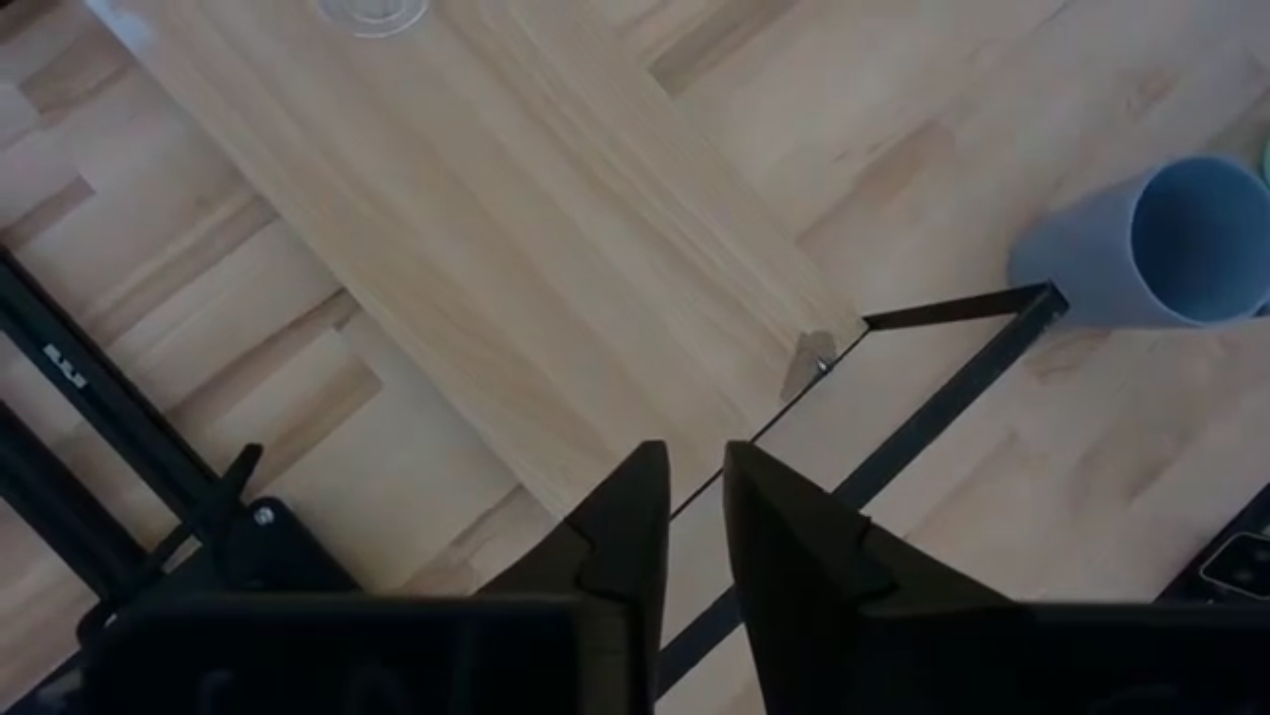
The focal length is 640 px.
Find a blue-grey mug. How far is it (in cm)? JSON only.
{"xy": [1153, 255], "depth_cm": 38.6}
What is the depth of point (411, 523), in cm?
37.0
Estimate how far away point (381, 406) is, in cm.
37.0
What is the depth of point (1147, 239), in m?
0.39
